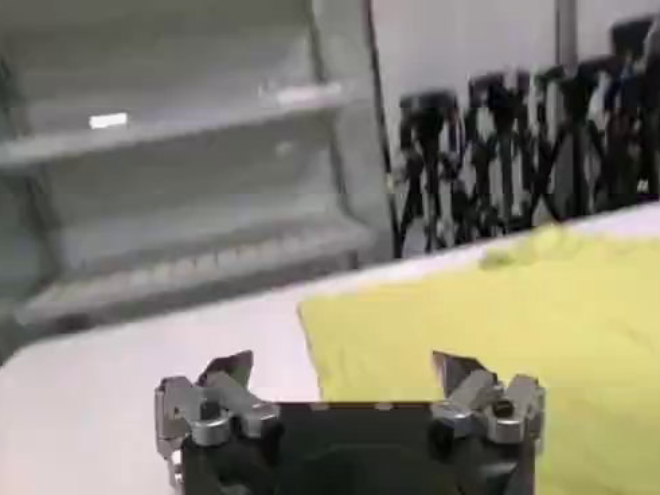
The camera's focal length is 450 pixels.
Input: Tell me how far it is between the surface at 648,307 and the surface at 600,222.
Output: 278 mm
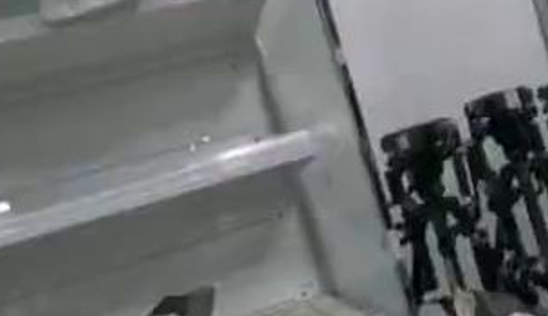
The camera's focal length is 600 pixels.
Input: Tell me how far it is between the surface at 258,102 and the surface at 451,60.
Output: 694 mm
